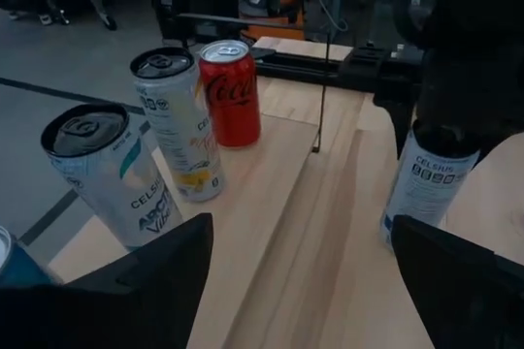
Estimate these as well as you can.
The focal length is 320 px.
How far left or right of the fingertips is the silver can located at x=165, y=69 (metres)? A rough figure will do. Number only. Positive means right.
-0.11

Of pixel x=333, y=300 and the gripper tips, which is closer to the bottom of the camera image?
Pixel x=333, y=300.

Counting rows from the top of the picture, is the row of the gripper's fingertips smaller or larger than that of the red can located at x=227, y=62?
Larger.

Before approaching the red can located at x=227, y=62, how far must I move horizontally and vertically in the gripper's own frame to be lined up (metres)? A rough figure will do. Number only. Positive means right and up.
-0.07, 0.06

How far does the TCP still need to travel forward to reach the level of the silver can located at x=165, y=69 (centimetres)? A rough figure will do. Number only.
17

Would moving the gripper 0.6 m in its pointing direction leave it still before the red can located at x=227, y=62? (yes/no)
No.

